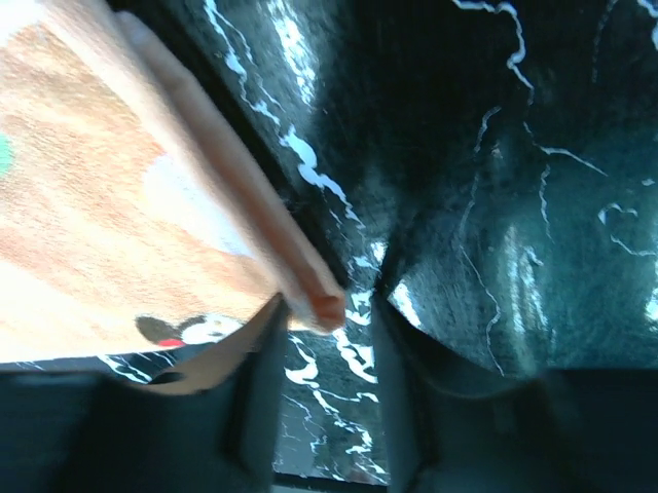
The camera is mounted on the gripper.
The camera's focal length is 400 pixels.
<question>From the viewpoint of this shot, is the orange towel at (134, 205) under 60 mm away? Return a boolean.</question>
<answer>False</answer>
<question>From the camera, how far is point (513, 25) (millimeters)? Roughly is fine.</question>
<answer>Somewhere near 78 mm.</answer>
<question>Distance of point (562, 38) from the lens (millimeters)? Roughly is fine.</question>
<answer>It's about 78 mm away.</answer>
